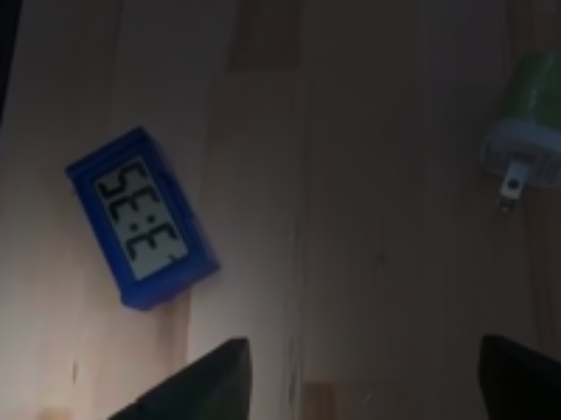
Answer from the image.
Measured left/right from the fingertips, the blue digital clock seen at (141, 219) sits 81 millimetres to the left.
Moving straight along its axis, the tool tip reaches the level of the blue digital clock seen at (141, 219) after 87 millimetres.
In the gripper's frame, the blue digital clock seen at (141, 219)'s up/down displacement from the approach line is 7 millimetres up.
